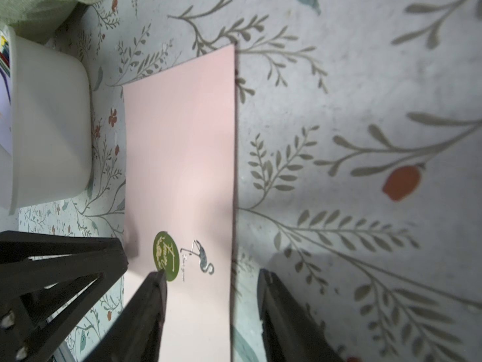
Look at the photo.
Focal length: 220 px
Please report the left/right offset of the round green-gold seal near [164, 247] from the gripper. Tell me briefly.
1.3 in left, approximately.

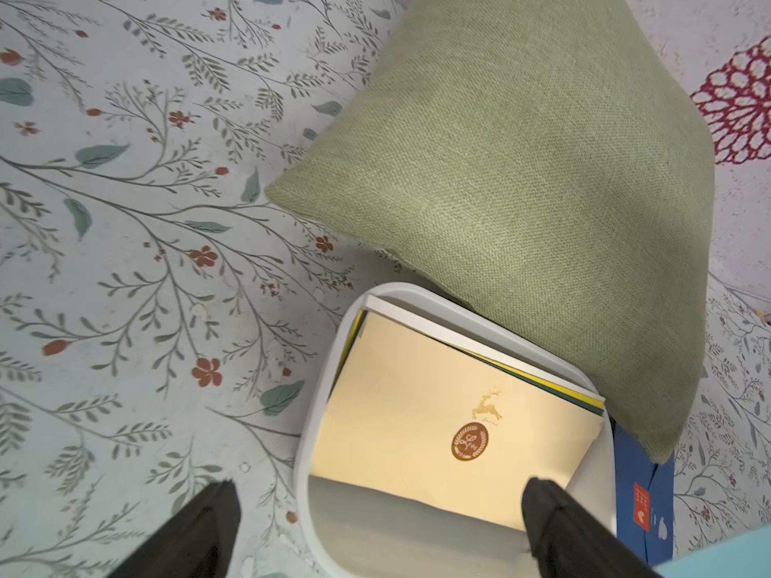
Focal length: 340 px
Please report the left/right offset of the yellow envelope near [439, 432] from the gripper. Tell me briefly.
1.2 in right, approximately.

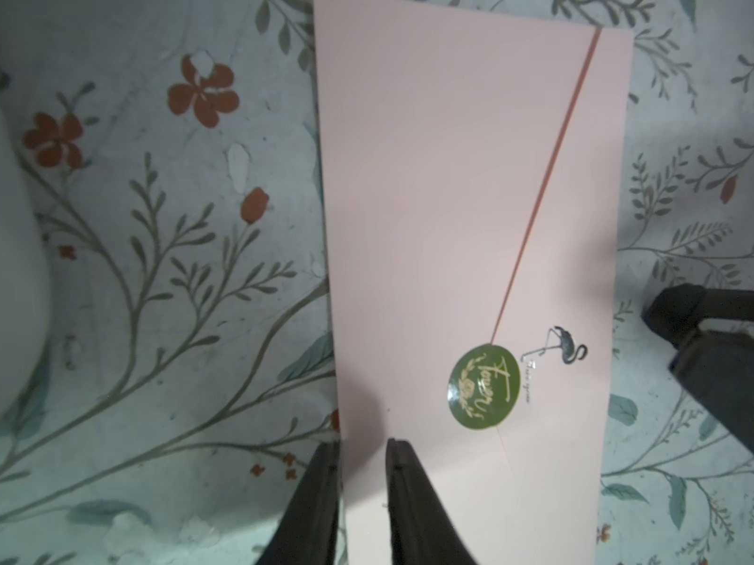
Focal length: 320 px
Please report the left/right offset of the round green-gold seal near [483, 385] from the gripper. Tell me briefly.
1.5 in right, approximately.

